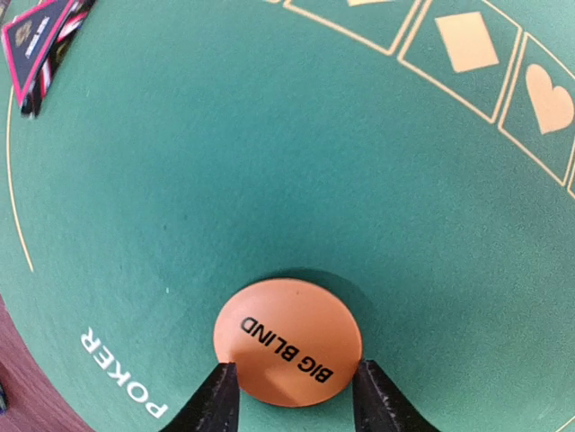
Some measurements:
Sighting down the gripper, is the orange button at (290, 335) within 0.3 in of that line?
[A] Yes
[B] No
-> [B] No
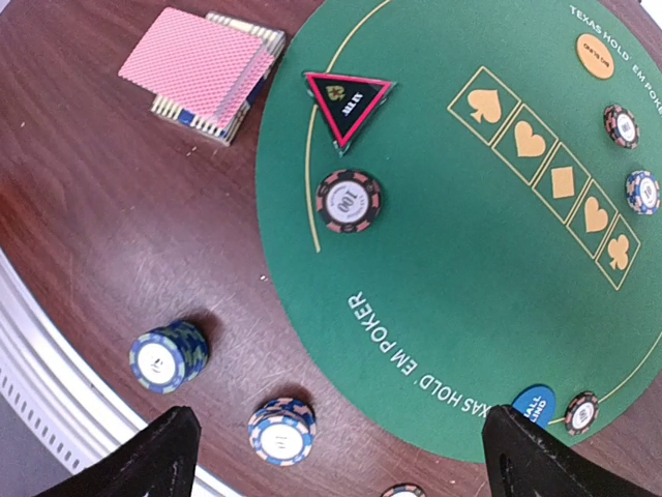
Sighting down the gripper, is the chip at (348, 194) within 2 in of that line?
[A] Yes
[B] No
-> [A] Yes
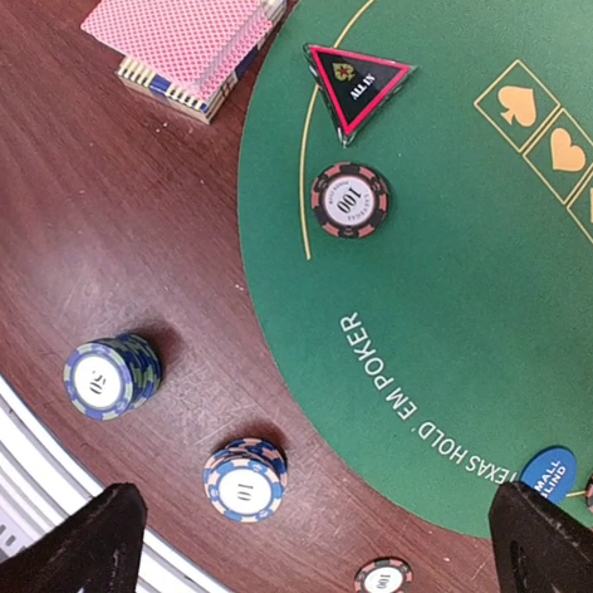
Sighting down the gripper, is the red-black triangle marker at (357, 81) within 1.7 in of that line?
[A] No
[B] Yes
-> [A] No
